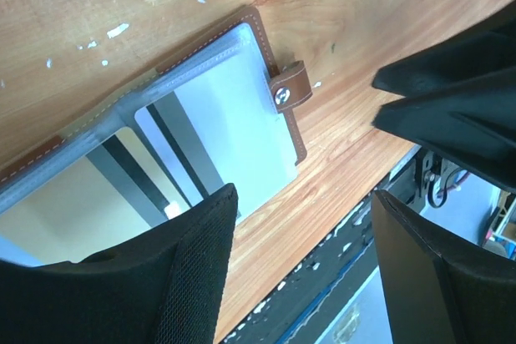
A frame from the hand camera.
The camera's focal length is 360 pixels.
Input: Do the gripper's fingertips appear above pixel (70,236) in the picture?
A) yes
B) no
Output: A) yes
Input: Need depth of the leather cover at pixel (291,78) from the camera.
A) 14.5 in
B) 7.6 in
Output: B) 7.6 in
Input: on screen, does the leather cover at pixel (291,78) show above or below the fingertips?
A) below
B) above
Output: B) above
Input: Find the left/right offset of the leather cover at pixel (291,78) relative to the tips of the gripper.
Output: left 0.3 in
